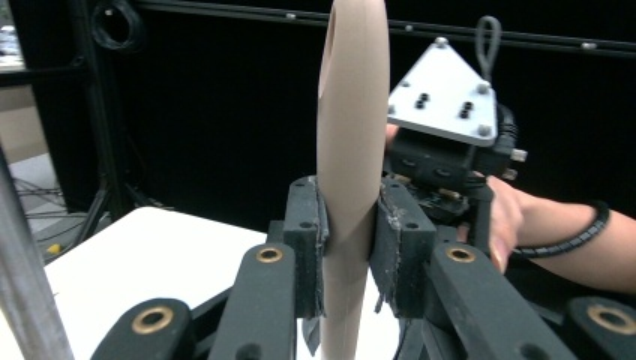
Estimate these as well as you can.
[request] Is the handle at column 351, row 150 located more distant from the camera compared to the spot at column 552, row 140?
[reply] No.
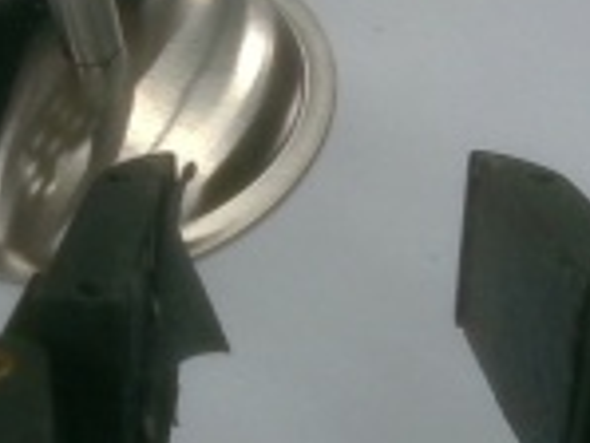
[request] Is the spot at column 247, row 73 located more distant from the camera compared to the spot at column 552, row 322?
[reply] Yes.
